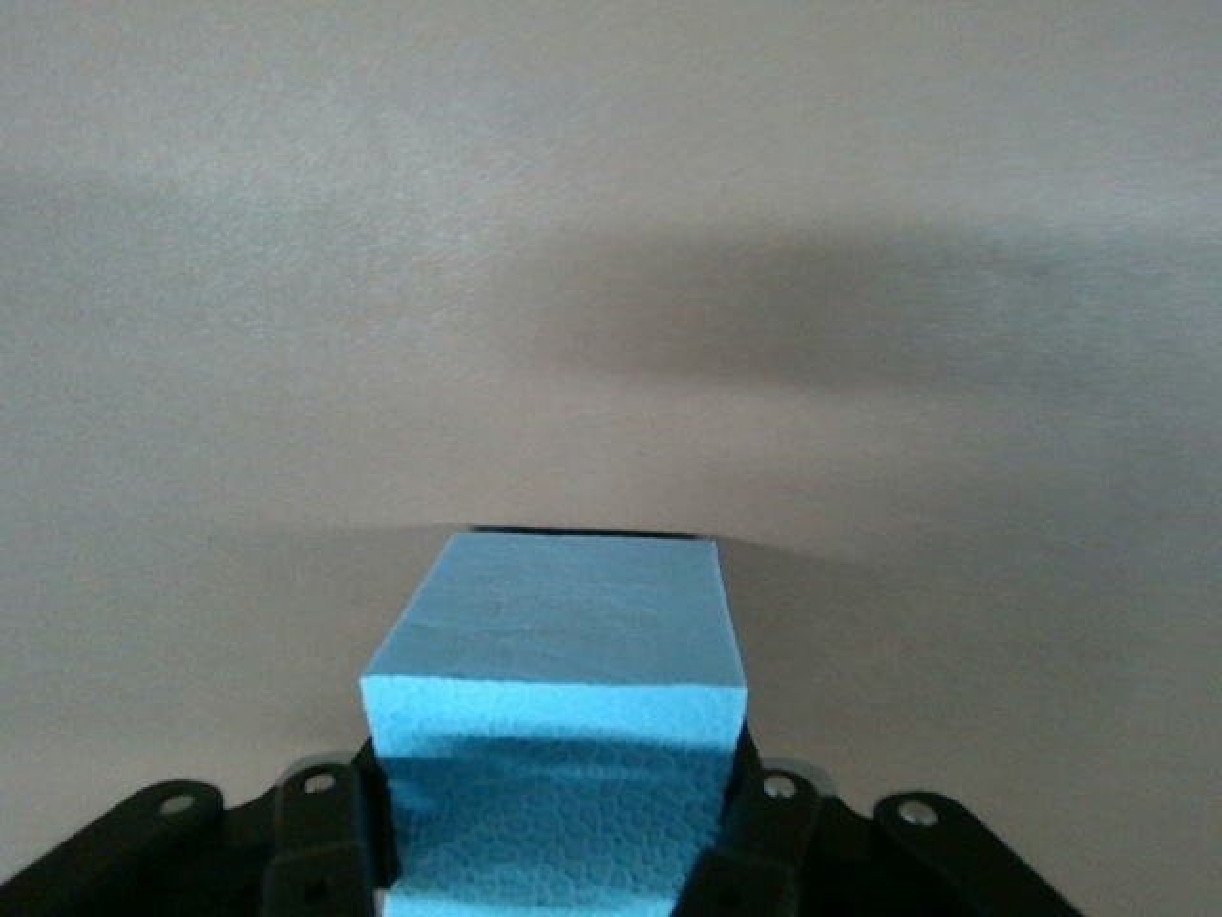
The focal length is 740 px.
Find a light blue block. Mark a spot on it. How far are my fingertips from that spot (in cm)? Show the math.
Where the fingertips would meet: at (570, 746), depth ~ 16.4 cm
Light blue block: at (554, 692), depth ~ 11.7 cm
Ahead = object depth - fingertip depth = 11.7 - 16.4 = -4.7 cm
Right of the fingertips ~ 0.0 cm
Down from the fingertips ~ -2.6 cm
Total distance = sqrt(ahead**2 + right**2 + down**2) = sqrt((-4.7)**2 + 0.0**2 + (-2.6)**2) = 5.4 cm
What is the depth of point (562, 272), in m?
0.153
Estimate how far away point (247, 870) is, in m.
0.090
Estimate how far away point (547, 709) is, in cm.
11.9
